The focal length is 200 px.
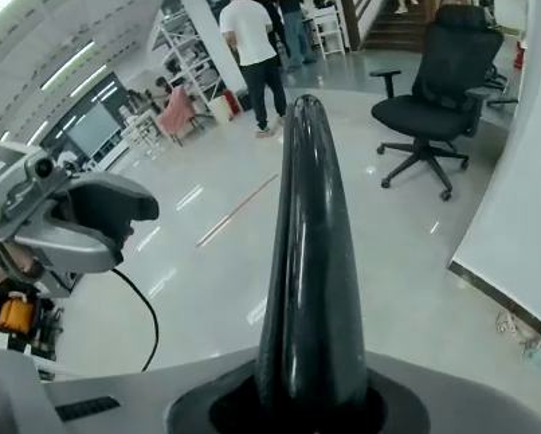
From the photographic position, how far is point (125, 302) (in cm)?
163.7

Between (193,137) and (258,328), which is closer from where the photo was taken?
(258,328)

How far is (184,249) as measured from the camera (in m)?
1.689

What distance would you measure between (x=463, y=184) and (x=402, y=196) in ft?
1.496

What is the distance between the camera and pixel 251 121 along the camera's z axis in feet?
9.474

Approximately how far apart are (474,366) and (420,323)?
326mm

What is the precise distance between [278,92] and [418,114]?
1664 millimetres

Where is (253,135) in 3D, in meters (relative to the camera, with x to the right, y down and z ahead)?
(-0.236, -1.039, 2.549)

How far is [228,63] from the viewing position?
117.17 inches

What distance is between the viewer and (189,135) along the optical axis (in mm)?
3829

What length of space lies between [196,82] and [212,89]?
1.109 feet

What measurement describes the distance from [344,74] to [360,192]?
6.103 feet

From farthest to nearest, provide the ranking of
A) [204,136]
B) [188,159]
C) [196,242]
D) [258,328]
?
1. [204,136]
2. [188,159]
3. [196,242]
4. [258,328]

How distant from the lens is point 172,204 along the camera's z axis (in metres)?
2.283

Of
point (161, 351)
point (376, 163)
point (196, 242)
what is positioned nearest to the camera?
point (161, 351)

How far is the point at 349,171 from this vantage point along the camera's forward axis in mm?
1457

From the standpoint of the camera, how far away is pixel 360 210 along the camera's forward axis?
3.950ft

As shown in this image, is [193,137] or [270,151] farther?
[193,137]

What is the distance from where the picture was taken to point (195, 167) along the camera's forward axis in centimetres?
265.3

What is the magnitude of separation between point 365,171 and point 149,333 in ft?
6.649

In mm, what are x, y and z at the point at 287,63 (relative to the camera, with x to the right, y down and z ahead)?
(230, -2902, 3431)

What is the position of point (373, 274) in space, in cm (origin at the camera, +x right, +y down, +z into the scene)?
(52.7, 29.1, 92.0)

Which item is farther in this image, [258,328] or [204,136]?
[204,136]
